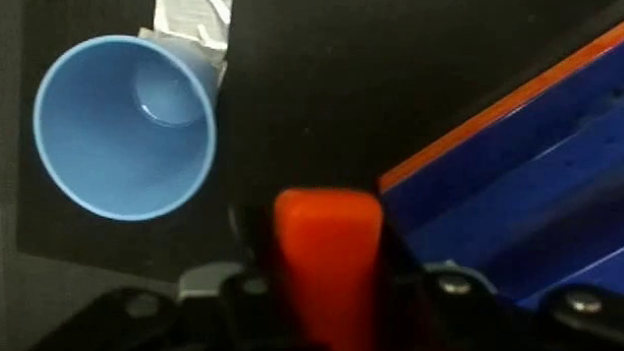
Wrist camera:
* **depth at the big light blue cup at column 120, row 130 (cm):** 47.2
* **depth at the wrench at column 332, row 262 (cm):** 13.9
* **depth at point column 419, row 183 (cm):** 48.4
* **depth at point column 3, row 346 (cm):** 162.4
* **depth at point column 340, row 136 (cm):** 51.2
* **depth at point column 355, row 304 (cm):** 14.1
